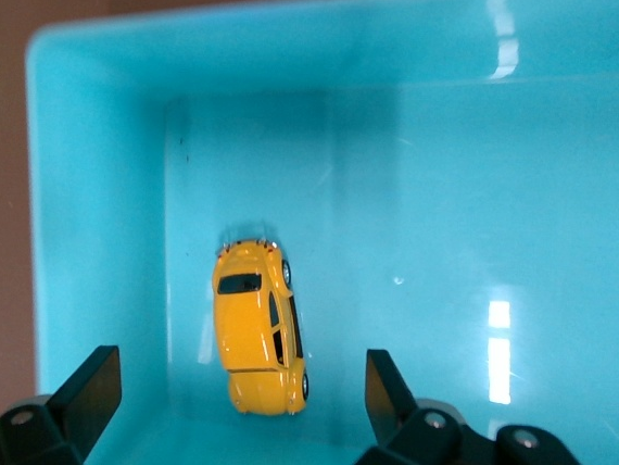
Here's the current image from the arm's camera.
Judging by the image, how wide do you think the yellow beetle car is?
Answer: Something like 0.048 metres.
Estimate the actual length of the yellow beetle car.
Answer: I'd guess 0.103 metres.
